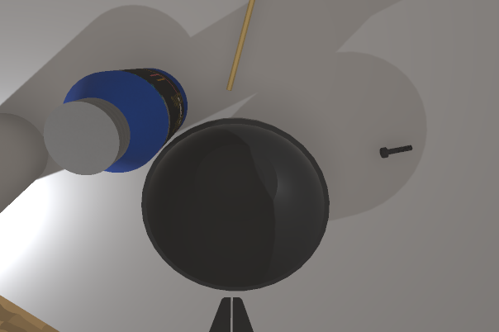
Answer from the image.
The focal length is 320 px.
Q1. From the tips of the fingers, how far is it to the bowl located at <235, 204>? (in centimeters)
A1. The straight-line distance between the gripper tips and the bowl located at <235, 204> is 10.9 cm.

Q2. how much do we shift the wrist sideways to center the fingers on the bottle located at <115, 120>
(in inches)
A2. With respect to the gripper tips, the lateral displacement of the bottle located at <115, 120> is 1.8 in to the left.

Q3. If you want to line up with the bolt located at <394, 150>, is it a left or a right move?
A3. From the hand's current position, the bolt located at <394, 150> is to the right.

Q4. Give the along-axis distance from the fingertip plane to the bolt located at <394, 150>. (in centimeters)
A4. Looking down the gripper's axis, the fingertips are behind the bolt located at <394, 150> by 10.6 cm.

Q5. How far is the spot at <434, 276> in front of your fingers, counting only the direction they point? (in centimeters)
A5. The forward distance from the fingertips along the gripper's axis to the spot at <434, 276> is 10.9 cm.

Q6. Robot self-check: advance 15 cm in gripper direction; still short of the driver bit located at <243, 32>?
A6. no

